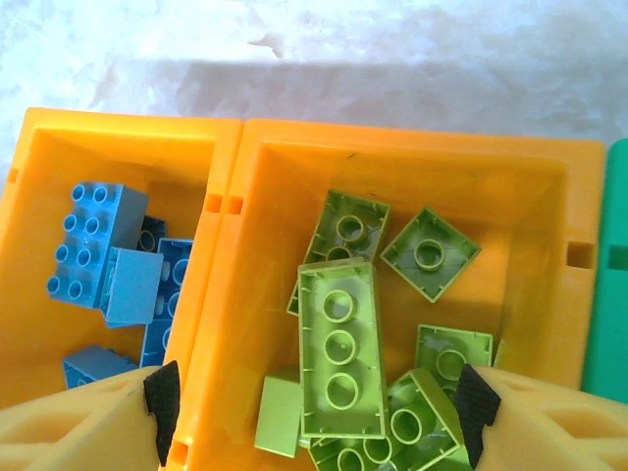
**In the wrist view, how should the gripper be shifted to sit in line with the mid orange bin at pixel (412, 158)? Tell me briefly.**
Move the gripper 1.3 inches to the right and 1.6 inches up.

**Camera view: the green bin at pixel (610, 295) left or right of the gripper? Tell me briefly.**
Right!

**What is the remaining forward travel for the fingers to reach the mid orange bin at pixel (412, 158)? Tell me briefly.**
About 2.4 inches.

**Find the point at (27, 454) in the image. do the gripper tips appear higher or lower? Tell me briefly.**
In the image, the gripper tips appear higher than the point at (27, 454).

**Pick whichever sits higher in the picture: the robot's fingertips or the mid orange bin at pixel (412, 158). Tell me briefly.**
In the picture, the mid orange bin at pixel (412, 158) appears higher than the robot's fingertips.

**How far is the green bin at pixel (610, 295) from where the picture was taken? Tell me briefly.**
The depth is 4.2 inches.

